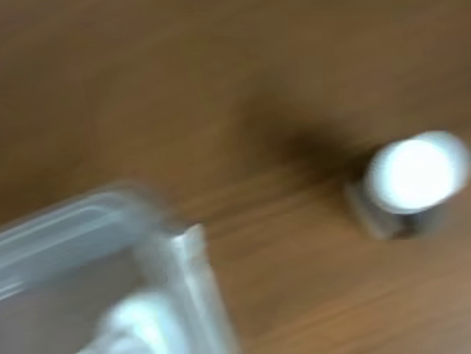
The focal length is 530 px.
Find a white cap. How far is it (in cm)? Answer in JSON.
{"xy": [416, 175], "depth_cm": 22.0}
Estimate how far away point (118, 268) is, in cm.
34.5
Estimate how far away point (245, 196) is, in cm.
33.9
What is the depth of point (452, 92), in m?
0.330
